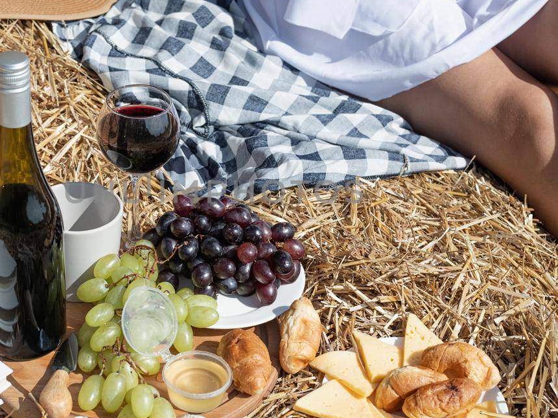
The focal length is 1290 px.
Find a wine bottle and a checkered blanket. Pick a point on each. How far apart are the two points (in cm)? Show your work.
Wine bottle: pixel (19, 232), depth ≈ 112.4 cm
Checkered blanket: pixel (238, 85), depth ≈ 166.3 cm
Difference across the image ≈ 26.4 cm
Depth difference = 166.3 - 112.4 = 53.9 cm
Total distance = √(difference across the image² + depth difference²) = √(26.4² + 53.9²) = 60.0 cm
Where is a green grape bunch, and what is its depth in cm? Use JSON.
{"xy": [111, 343], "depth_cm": 116.5}
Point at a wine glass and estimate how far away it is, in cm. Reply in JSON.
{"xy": [139, 138], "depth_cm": 118.8}
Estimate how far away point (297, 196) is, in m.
1.53
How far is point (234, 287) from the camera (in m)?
1.25
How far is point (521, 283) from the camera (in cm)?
141.5
